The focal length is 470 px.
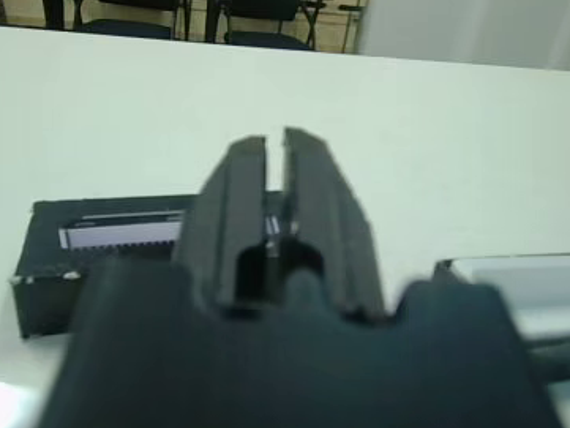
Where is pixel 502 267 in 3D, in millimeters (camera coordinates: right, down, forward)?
(89, 22, 197)

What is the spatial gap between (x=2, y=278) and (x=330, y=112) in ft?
1.026

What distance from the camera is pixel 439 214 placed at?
0.923 ft

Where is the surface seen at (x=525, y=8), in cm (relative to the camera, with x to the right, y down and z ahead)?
(134.9, -115.7, 260.5)

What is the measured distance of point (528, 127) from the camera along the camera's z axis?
1.525ft

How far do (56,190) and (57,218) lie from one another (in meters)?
0.079

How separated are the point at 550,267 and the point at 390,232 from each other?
7.7 centimetres

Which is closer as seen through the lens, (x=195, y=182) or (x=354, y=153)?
(x=195, y=182)

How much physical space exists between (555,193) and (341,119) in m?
0.176

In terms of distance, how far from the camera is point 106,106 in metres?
0.369

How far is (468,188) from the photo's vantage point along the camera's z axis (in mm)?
319

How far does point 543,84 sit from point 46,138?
649 millimetres

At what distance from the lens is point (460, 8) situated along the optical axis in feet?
8.529

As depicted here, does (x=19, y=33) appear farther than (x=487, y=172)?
Yes

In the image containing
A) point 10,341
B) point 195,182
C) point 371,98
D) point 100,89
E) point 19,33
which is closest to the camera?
point 10,341

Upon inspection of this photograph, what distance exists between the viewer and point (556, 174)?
36.2cm

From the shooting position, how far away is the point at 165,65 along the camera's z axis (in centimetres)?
50.5

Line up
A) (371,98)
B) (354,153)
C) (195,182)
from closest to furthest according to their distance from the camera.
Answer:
(195,182), (354,153), (371,98)

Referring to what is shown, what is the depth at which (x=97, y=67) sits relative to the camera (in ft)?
1.530

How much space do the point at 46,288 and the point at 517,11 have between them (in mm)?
3058

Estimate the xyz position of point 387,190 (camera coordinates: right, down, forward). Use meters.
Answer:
(0.066, -0.015, 0.301)

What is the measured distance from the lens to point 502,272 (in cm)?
19.6

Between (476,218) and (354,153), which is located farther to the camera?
(354,153)
